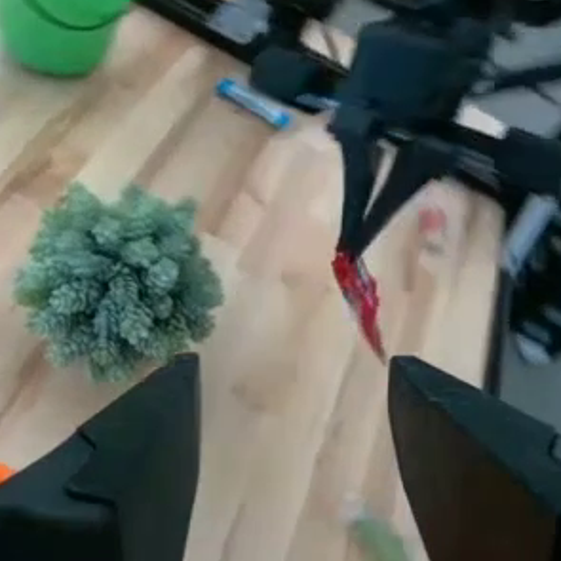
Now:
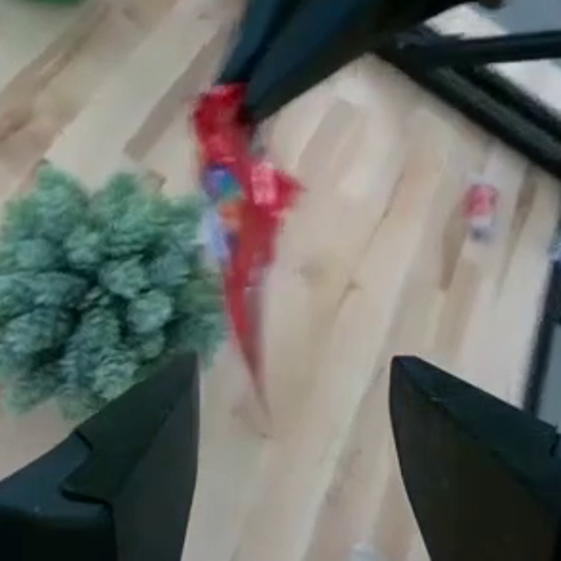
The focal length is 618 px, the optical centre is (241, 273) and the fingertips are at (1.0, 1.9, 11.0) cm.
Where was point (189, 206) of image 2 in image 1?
[187, 203]
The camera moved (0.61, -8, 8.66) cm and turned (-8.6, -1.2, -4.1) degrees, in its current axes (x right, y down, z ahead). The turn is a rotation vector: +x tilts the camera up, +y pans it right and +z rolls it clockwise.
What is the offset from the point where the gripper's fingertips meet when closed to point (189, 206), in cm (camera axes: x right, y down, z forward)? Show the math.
Match in image 1: (187, 203)
Lens distortion: small
Corrected for the turn = (187, 203) rotated by (8.6, 1.2, 4.1) degrees = (207, 104)
Disparity in y = 104 - 206 = -102 px
Pixels from centre = 104 - 273 = -169 px
Depth = (focal length * move down - pixels from centre * move ahead) / disparity = (618 * (-8) - (-169) * 8.66) / (-102) = (-4944 - (-1463.54)) / (-102) = -3480.46 / (-102) = 34.1 cm
Right of the camera = (x - centre x) * depth / focal length = (189 - 241) * 34.1 / 618 = -2.9 cm
Down from the camera = (y - centre y) * depth / focal length = (206 - 273) * 34.1 / 618 = -3.7 cm
From the fingertips = (right, down, depth) - fingertips = (-2.9, -3.7, 34.1) - (1.0, 1.9, 11.0) = (-3.9, -5.6, 23.1) cm
If I closed now, would that point be between the fingertips? no
